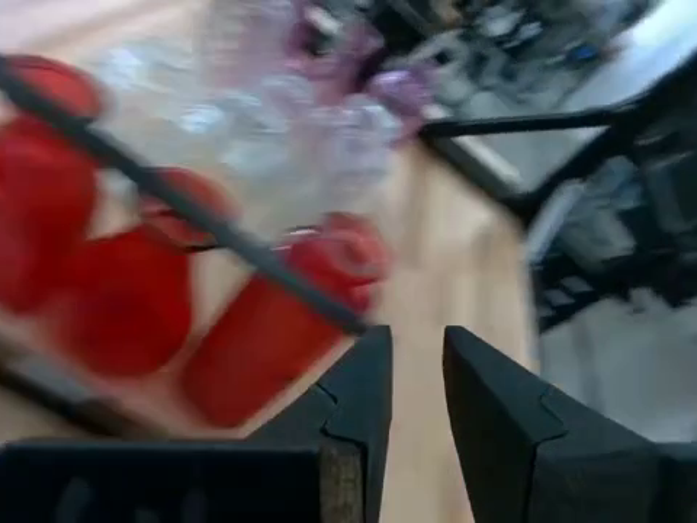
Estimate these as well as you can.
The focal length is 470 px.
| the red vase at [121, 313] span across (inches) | 2.3 |
